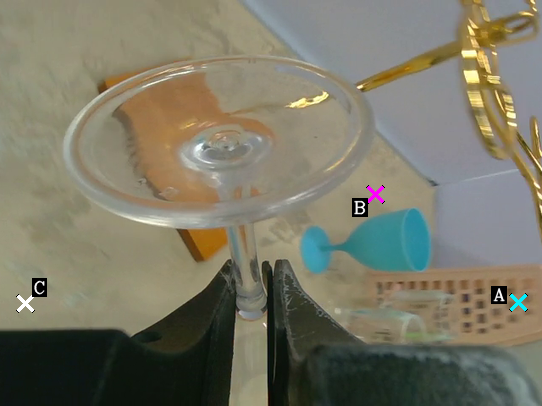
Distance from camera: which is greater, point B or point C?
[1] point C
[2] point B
[2]

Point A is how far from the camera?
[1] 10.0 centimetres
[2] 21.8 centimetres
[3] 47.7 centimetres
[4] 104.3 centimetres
[3]

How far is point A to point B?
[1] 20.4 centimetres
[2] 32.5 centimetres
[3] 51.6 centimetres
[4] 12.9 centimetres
[2]

